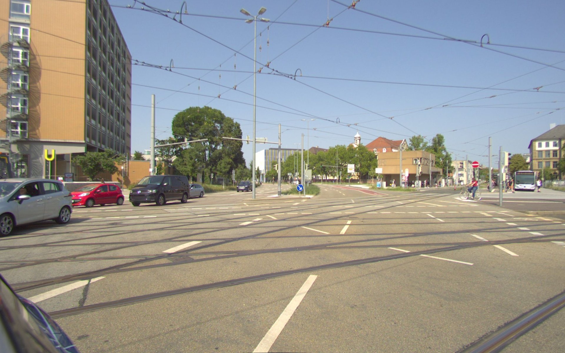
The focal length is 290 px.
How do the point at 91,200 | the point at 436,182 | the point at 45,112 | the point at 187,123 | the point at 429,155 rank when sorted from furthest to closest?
1. the point at 187,123
2. the point at 436,182
3. the point at 429,155
4. the point at 45,112
5. the point at 91,200

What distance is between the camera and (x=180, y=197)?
20.4 meters

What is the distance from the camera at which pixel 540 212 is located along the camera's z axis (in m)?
13.4

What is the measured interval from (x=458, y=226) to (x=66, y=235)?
1145 cm

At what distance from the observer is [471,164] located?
26.3 m

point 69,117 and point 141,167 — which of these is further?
point 141,167

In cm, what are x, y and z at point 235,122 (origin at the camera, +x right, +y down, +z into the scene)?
(-1052, -1266, 7222)

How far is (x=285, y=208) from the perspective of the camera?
15.3 metres

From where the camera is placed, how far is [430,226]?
30.4ft

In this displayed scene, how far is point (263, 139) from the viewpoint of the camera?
3079 centimetres

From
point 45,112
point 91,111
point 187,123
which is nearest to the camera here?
point 45,112

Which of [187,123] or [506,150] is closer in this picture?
[506,150]

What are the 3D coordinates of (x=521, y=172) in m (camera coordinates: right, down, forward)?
(36.83, -0.44, 44.36)

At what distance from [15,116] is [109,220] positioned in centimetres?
4665

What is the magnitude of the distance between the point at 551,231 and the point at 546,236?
1.05 m

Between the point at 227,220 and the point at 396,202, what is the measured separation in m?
13.5

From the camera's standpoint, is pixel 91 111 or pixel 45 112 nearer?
pixel 45 112

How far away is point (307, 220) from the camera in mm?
10671

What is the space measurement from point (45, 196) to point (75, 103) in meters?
47.2

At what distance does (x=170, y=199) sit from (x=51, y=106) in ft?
136

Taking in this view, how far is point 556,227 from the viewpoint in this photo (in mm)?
9282

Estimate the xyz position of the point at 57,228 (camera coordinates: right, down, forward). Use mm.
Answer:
(-6824, 1577, 9073)

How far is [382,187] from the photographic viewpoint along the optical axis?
4701cm
